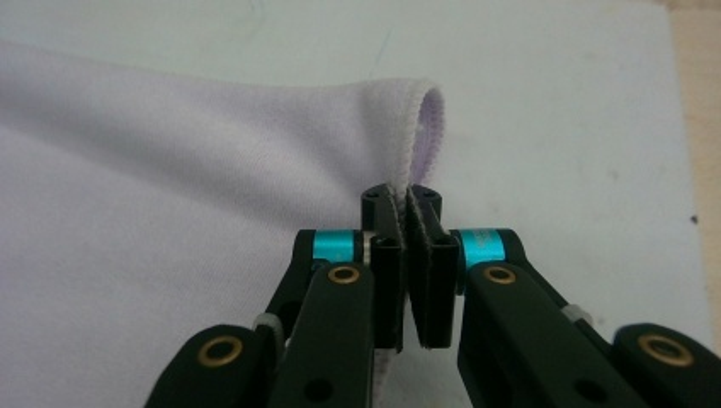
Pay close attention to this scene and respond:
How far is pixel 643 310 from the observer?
0.107 metres

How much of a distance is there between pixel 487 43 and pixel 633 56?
0.063m

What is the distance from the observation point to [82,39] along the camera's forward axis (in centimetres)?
20.5

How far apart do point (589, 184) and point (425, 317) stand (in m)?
0.088

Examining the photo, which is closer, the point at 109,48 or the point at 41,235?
the point at 41,235

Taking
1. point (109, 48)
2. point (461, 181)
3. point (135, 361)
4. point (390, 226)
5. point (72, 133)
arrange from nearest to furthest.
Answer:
point (390, 226), point (135, 361), point (461, 181), point (72, 133), point (109, 48)

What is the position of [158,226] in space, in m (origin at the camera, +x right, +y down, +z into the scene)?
(-0.074, 0.009, 0.135)

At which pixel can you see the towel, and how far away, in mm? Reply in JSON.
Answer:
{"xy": [170, 170], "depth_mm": 146}

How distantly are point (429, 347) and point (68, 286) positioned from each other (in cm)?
12.3

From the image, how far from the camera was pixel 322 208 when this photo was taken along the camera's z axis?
0.122 metres

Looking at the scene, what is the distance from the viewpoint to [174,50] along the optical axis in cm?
19.2

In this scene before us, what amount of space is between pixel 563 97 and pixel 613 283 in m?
0.080

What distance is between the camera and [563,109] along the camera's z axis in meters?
0.149

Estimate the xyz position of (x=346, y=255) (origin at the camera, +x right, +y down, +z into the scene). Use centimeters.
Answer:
(-0.3, 1.2, 8.4)

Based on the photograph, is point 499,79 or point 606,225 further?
point 499,79

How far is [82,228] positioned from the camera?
138mm

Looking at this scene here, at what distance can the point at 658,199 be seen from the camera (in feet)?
0.409

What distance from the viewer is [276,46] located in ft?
0.609
